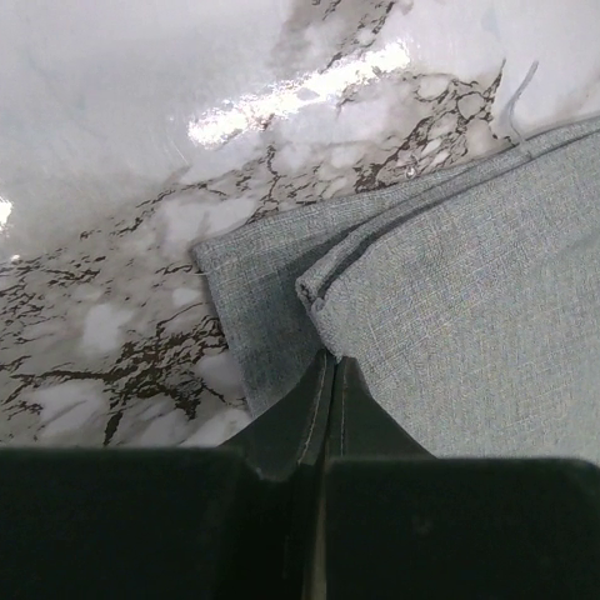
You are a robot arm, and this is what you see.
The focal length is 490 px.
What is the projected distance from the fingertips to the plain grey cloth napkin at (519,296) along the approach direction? 0.054 m
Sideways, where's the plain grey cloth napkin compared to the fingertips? right: 0.074 m
